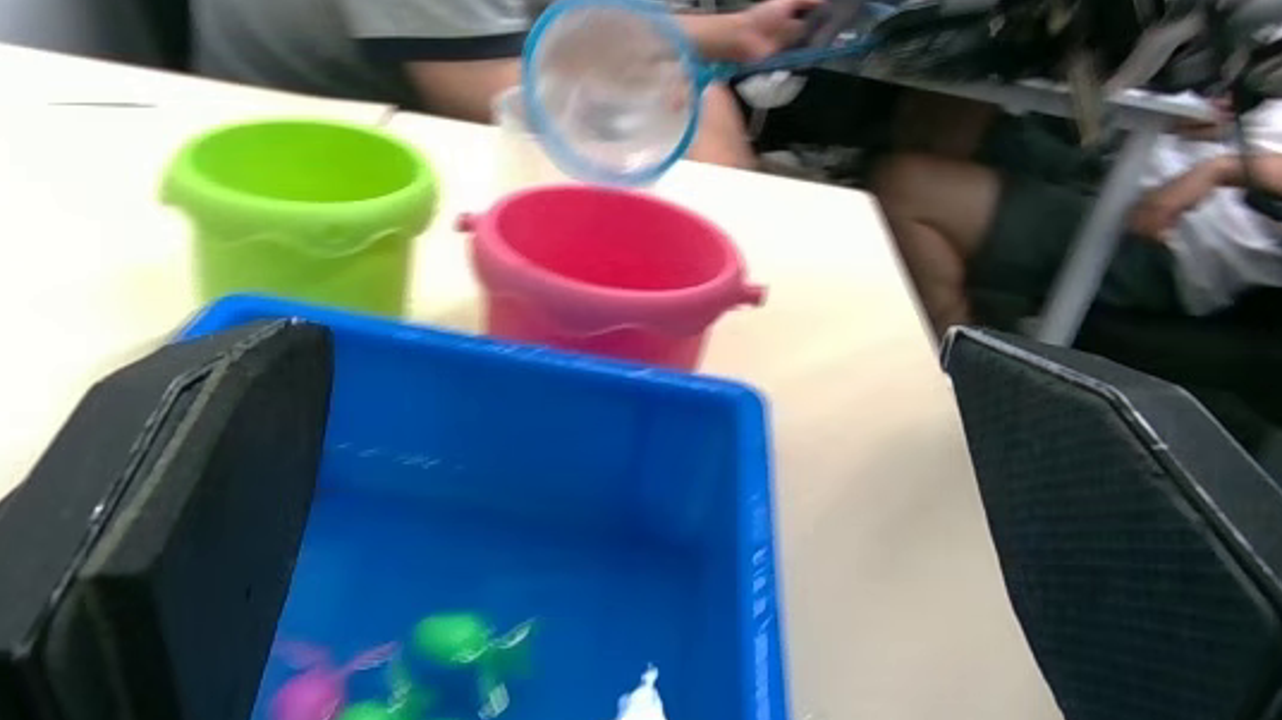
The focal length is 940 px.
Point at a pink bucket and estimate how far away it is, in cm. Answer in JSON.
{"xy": [656, 261], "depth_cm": 43.4}
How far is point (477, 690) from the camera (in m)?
0.276
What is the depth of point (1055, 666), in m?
0.078
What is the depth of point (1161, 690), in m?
0.065
